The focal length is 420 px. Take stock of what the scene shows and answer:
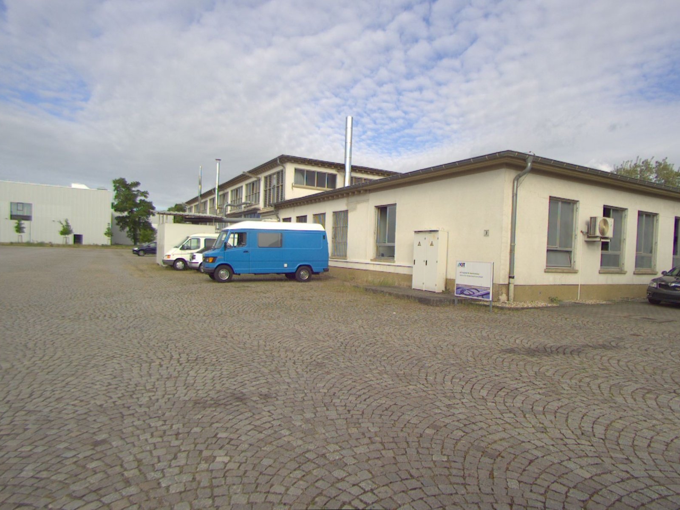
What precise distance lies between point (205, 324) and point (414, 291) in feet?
22.3

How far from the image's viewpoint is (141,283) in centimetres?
1391

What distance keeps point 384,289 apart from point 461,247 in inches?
112

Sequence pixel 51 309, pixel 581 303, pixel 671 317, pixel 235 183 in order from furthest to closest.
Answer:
pixel 235 183 > pixel 581 303 > pixel 671 317 > pixel 51 309

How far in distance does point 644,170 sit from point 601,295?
5034cm

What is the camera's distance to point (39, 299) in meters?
9.82

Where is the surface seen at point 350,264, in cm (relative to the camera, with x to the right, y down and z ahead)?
(50, 45, 1974)

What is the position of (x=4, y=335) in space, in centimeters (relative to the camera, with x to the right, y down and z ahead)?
(-523, 121, 660)

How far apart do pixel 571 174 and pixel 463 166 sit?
3764 mm

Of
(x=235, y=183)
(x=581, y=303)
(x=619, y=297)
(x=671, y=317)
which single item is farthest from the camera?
(x=235, y=183)

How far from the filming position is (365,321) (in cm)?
850

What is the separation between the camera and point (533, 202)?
13010 mm

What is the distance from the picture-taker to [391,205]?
56.8 ft

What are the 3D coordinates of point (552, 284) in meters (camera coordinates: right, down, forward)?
(6.98, 0.95, 13.65)

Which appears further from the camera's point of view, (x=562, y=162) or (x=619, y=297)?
(x=619, y=297)

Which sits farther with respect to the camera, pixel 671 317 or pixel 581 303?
pixel 581 303

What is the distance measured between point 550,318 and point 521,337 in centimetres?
272

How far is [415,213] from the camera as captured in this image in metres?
15.7

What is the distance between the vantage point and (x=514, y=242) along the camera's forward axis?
12.6 m

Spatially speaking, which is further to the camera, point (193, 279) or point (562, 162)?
point (193, 279)

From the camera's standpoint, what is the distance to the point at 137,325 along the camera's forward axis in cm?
776

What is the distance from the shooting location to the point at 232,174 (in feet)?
125

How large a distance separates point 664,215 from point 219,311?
1812 cm
